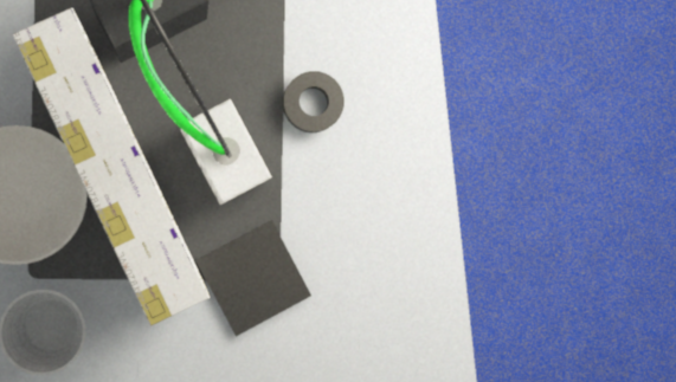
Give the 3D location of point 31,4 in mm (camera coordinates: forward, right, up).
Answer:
(1163, -328, 200)

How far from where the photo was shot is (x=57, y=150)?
3.720 ft

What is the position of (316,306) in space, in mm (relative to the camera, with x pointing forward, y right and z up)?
(1196, -23, -126)

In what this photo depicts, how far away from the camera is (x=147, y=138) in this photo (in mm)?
1174

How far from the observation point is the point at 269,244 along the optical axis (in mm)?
1183

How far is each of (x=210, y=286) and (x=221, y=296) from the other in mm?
16

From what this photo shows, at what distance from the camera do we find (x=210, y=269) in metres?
1.17

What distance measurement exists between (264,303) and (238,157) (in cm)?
16.5

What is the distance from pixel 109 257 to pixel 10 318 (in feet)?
0.42

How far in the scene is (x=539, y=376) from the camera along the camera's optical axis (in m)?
1.95

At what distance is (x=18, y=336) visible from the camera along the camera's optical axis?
1118mm

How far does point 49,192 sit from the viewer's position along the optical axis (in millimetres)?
1154

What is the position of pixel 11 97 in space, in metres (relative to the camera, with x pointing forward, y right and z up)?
(1.157, -0.348, 0.100)

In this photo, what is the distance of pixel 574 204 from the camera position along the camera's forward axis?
1972 millimetres

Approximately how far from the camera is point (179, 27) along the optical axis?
3.763 ft

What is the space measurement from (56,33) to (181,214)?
0.938 feet
